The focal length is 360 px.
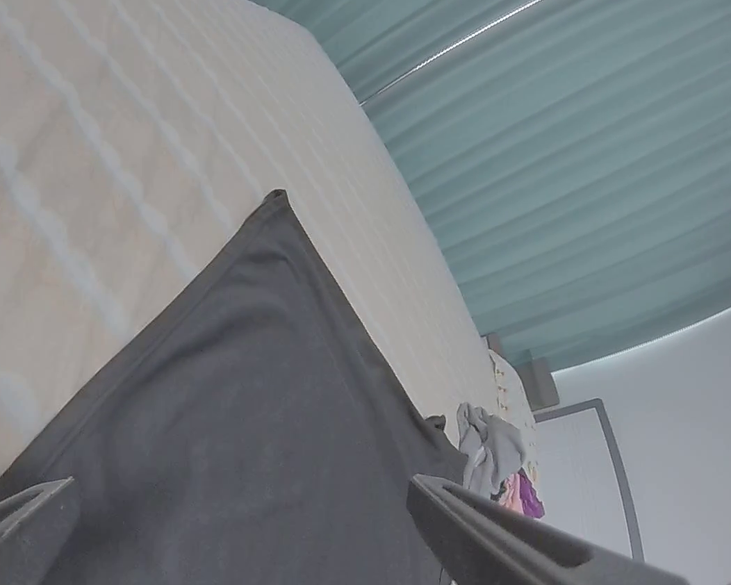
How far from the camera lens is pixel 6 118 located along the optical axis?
134 millimetres

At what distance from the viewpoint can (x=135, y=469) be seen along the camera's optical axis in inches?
5.87

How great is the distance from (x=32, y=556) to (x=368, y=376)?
15.65 inches

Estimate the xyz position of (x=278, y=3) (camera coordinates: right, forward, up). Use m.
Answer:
(-0.289, 1.352, 1.310)

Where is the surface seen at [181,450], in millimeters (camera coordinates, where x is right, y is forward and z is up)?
(-103, 180, -94)

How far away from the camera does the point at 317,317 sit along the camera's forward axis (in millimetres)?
374

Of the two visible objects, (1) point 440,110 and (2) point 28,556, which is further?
(1) point 440,110

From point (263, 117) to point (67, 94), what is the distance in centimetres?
30.5

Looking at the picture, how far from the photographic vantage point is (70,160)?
17.2cm

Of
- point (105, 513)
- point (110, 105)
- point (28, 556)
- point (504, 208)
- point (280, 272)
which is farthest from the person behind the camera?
point (504, 208)

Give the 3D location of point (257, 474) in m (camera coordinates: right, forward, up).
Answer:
(-0.070, 0.227, -0.129)

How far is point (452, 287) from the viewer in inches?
53.22

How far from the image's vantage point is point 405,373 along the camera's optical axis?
576mm

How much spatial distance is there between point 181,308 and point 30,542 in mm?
190

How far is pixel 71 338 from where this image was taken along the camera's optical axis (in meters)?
0.143

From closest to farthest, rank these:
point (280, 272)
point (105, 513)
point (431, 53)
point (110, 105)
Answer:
point (105, 513) < point (110, 105) < point (280, 272) < point (431, 53)

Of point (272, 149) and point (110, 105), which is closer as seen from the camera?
point (110, 105)

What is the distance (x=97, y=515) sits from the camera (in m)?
0.121

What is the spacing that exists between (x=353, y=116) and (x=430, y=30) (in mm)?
735

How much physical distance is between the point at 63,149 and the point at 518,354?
2.274m

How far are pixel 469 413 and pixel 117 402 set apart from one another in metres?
0.794

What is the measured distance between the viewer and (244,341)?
0.862 ft

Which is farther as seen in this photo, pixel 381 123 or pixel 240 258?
pixel 381 123
